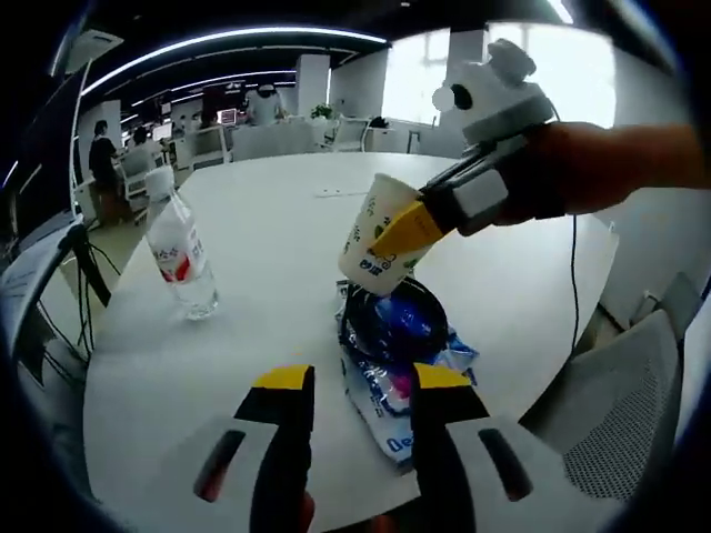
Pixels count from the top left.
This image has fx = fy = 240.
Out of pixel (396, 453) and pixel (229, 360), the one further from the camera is pixel (229, 360).
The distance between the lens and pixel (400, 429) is 15.2 cm.
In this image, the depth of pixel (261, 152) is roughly 101.2 cm.
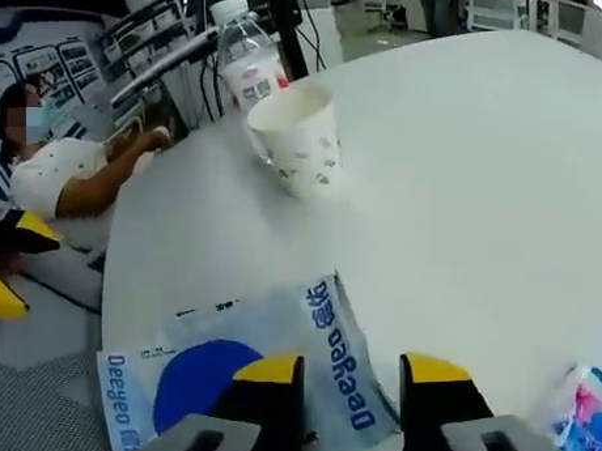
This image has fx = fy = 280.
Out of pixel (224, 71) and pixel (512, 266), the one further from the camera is pixel (224, 71).
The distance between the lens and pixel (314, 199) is 23.3 cm.
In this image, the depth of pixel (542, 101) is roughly 24.0 cm.
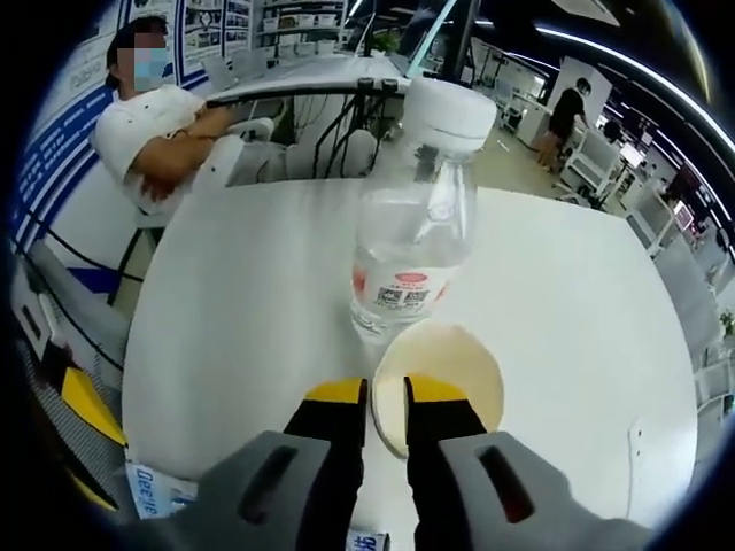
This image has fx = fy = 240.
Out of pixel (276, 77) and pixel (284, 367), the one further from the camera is pixel (276, 77).
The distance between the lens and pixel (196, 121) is 45.3 cm.
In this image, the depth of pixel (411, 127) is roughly 7.2 cm.
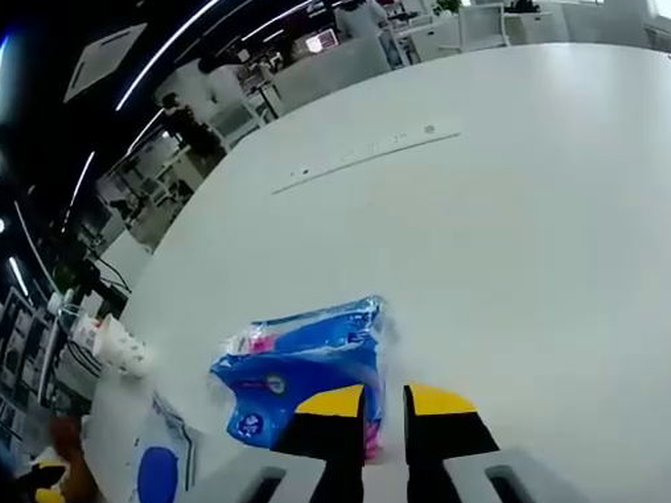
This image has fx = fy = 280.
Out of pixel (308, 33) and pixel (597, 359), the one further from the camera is pixel (308, 33).
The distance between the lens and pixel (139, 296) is 50.6 cm.
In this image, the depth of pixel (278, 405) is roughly 17.3 cm.
